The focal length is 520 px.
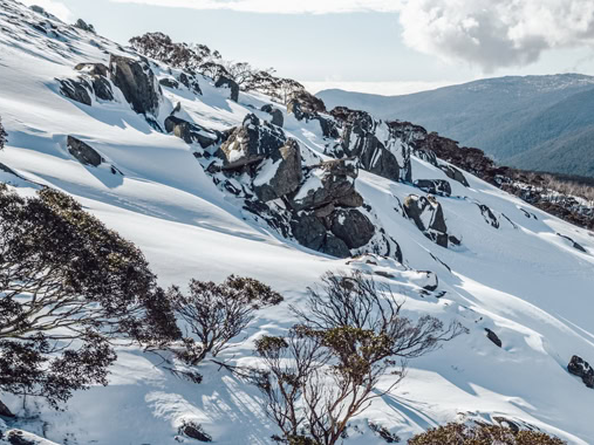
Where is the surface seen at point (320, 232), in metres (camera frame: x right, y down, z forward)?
(1.84, 0.67, 35.64)

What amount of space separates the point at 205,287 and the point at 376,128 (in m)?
51.3

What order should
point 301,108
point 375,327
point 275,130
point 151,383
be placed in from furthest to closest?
1. point 301,108
2. point 275,130
3. point 375,327
4. point 151,383

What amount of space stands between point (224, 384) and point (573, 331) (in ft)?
76.1

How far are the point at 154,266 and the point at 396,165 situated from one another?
140ft

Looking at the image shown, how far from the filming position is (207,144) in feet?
138

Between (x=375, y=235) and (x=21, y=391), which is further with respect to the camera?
(x=375, y=235)

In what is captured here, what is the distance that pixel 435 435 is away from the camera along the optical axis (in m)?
8.90

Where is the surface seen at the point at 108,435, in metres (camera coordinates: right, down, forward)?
(-3.92, 4.69, 12.80)

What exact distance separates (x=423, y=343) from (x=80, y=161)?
22.9 meters

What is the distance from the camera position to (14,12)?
92.5 metres

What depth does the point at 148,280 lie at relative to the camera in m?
13.2

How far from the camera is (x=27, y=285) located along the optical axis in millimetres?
12539

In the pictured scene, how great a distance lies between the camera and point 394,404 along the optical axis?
15.4 metres

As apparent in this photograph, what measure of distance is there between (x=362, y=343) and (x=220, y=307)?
19.4 ft

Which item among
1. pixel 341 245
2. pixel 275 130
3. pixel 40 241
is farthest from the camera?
pixel 275 130

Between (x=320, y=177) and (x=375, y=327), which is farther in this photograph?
(x=320, y=177)

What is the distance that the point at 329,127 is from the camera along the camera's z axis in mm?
68726

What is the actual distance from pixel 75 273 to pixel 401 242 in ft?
98.4

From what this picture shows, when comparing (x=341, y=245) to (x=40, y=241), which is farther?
(x=341, y=245)

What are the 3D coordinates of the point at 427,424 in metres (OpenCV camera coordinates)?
(3.79, 5.87, 14.52)

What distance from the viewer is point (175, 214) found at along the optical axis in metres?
29.8

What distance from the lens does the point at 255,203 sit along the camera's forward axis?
36.3m
